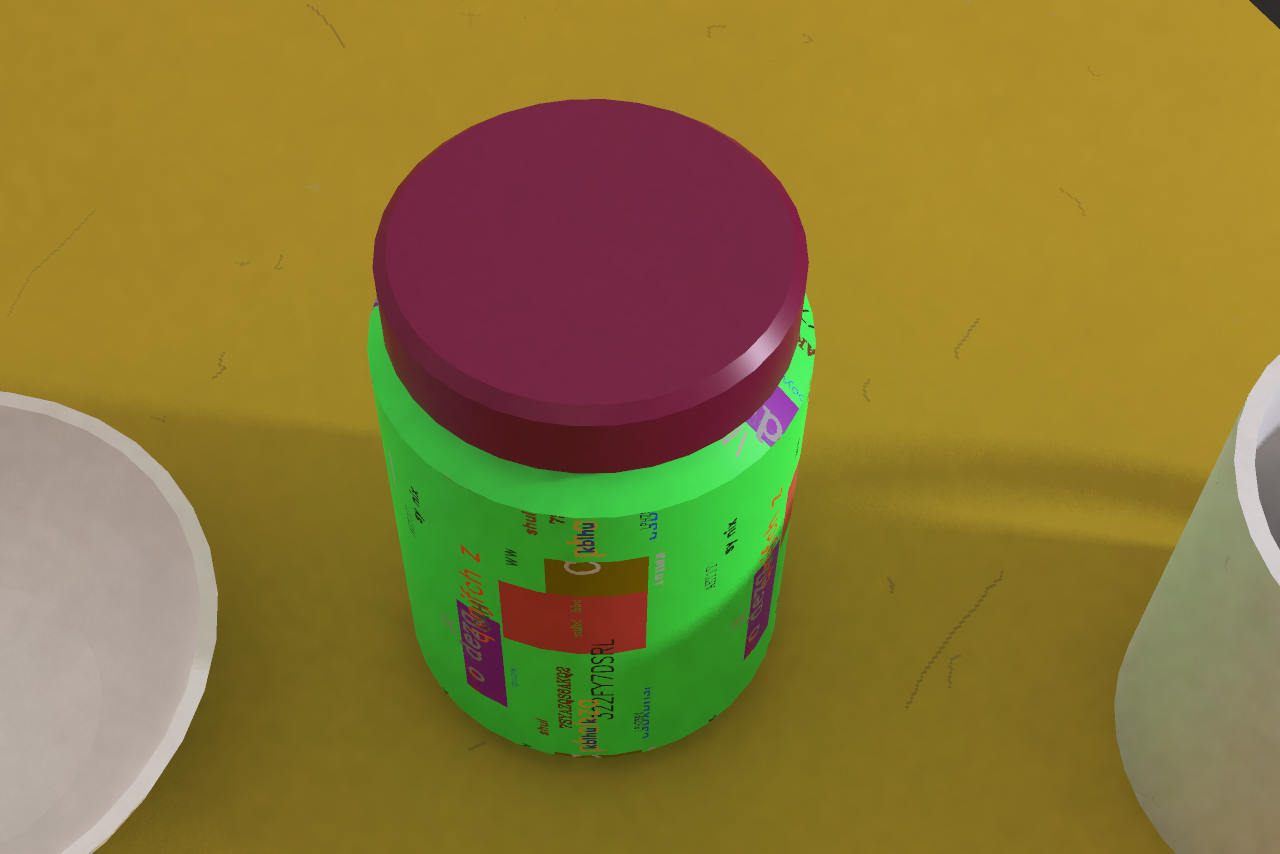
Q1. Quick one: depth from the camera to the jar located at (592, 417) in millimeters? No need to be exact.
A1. The depth of the jar located at (592, 417) is 236 mm.

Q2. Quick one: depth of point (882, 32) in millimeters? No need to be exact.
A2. The depth of point (882, 32) is 431 mm.

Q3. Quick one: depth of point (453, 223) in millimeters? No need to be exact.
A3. The depth of point (453, 223) is 254 mm.

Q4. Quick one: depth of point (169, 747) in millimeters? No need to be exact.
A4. The depth of point (169, 747) is 283 mm.

